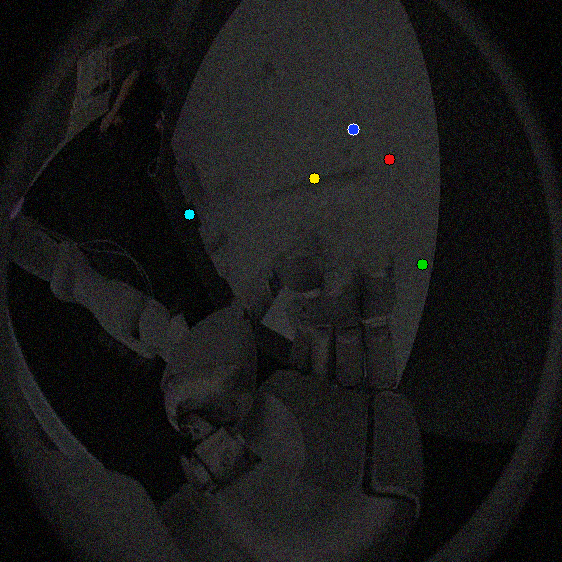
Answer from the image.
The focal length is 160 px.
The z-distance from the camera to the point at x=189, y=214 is 34 cm.
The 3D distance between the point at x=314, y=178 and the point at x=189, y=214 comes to 36 cm.
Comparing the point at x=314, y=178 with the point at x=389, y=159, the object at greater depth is the point at x=314, y=178.
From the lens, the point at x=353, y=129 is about 8 cm away.
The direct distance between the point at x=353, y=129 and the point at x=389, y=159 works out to 3 cm.
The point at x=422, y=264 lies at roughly 9 cm from the camera.
